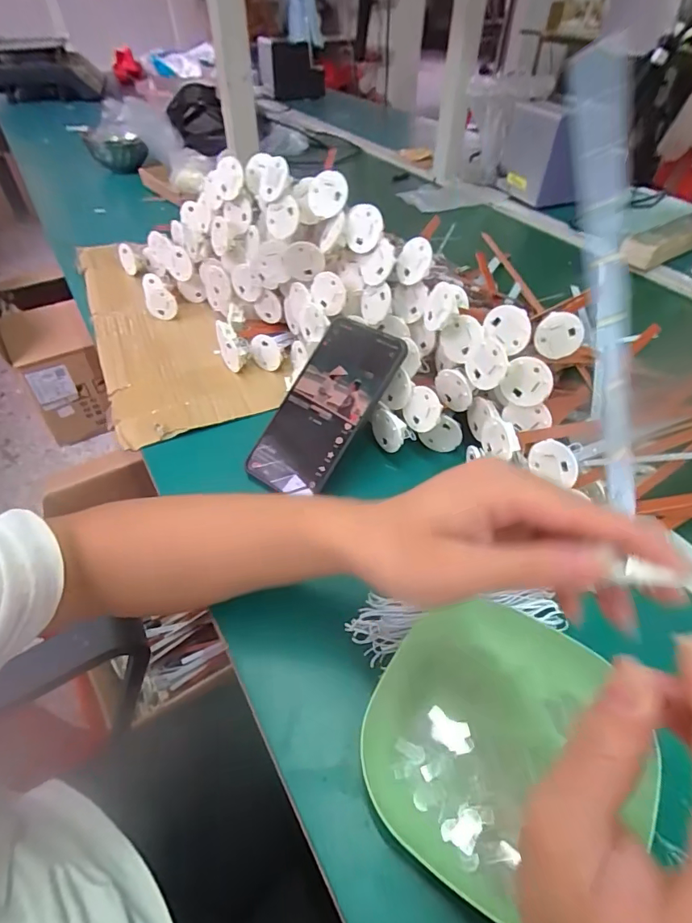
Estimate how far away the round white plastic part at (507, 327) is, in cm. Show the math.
Edges: (509, 304), (509, 357)
Real span across the line of sight ≈ 4.1 cm
Apparent span = 357 - 304 = 53 px
Focal length ≈ 470 px
Depth = focal length * real span / apparent span = 470 * 4.1 / 53 = 36.4 cm
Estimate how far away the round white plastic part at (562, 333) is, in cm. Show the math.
Edges: (533, 337), (584, 336)
Real span across the line of sight ≈ 4.5 cm
Apparent span = sqrt((584 - 533)^2 + (337 - 336)^2) = 51 px
Depth = focal length * real span / apparent span = 470 * 4.5 / 51 = 41.5 cm
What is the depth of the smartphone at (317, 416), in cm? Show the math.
Edges: (376, 328), (275, 491)
Real span across the line of sight ≈ 16.6 cm
Apparent span = sqrt((376 - 275)^2 + (491 - 328)^2) = 192 px
Depth = focal length * real span / apparent span = 470 * 16.6 / 192 = 40.6 cm
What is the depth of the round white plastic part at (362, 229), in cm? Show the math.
Edges: (364, 203), (364, 254)
Real span across the line of sight ≈ 4.6 cm
Apparent span = 254 - 203 = 51 px
Depth = focal length * real span / apparent span = 470 * 4.6 / 51 = 42.4 cm
